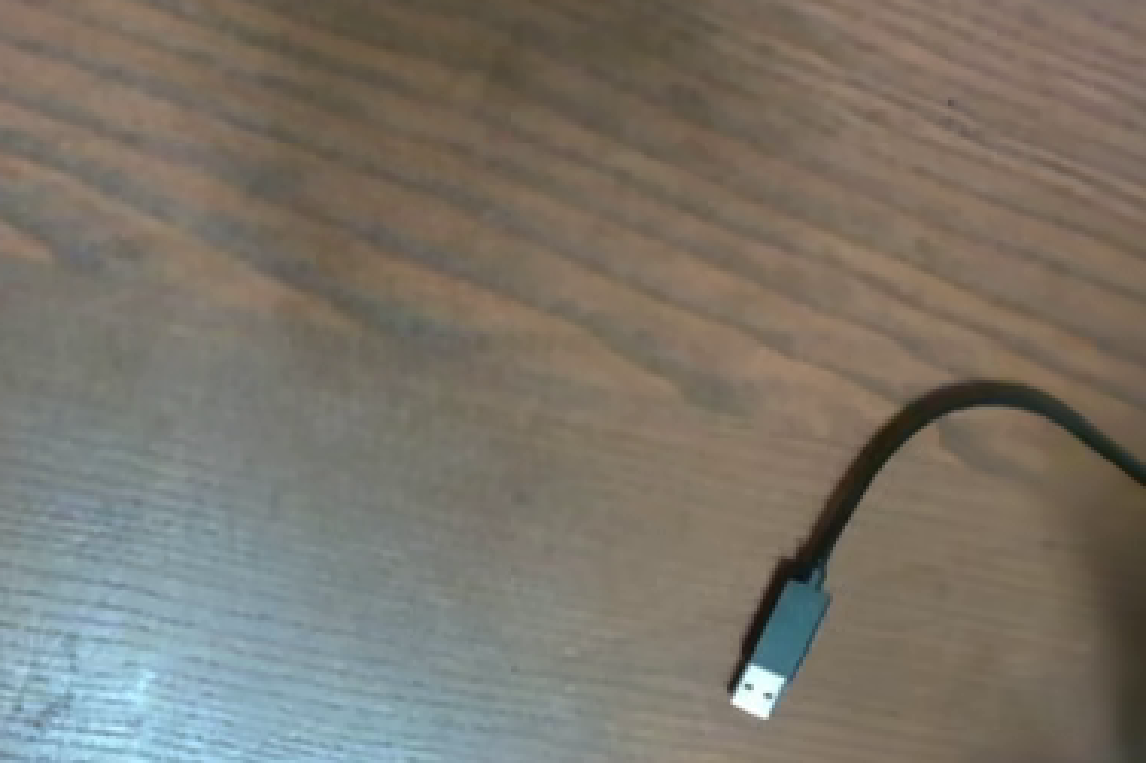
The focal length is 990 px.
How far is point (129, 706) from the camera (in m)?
0.248
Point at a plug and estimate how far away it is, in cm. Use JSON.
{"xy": [767, 655], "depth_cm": 27.6}
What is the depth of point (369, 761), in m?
0.263
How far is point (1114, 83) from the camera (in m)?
0.282
